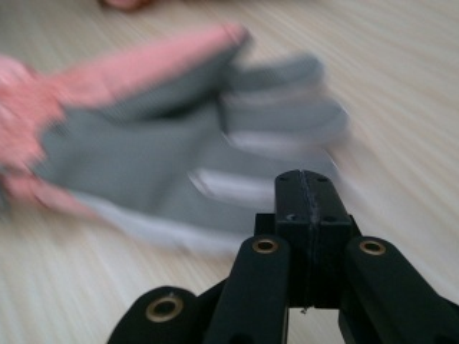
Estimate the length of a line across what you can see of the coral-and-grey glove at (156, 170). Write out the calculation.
Actual size ≈ 9.7 cm
Edge pixels: (156, 43), (156, 242)
Size in the image = 242 − 43 = 199 px
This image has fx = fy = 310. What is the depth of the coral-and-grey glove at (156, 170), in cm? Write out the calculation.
Depth = focal length × actual size / size in the image = 310 × 9.7 / 199 = 15.1 cm
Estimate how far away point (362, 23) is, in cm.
24.3
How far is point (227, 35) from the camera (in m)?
0.16
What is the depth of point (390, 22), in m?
0.24
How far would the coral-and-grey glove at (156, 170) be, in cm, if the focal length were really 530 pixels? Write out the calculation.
Depth = focal length × actual size / size in the image = 530 × 9.7 / 199 = 25.8 cm
